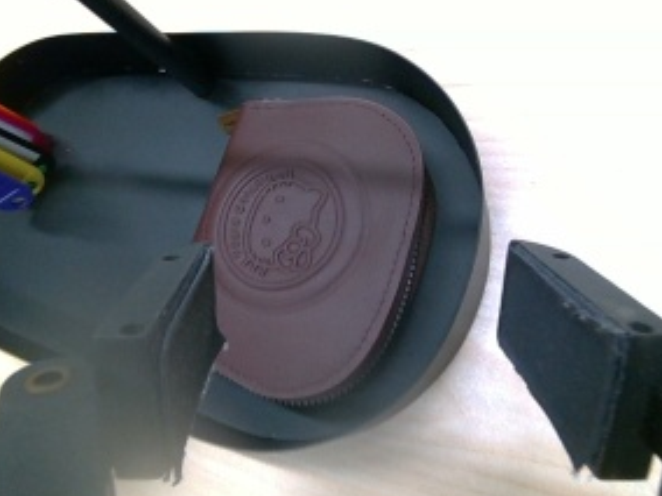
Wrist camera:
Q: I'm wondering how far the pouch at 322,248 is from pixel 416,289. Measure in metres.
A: 0.036 m
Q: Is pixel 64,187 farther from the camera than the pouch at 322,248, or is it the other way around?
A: pixel 64,187
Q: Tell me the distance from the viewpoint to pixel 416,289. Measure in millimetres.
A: 177 mm
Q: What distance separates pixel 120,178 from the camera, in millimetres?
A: 248 mm
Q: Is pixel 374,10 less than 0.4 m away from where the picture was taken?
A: yes
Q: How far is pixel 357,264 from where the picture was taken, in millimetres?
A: 166 mm
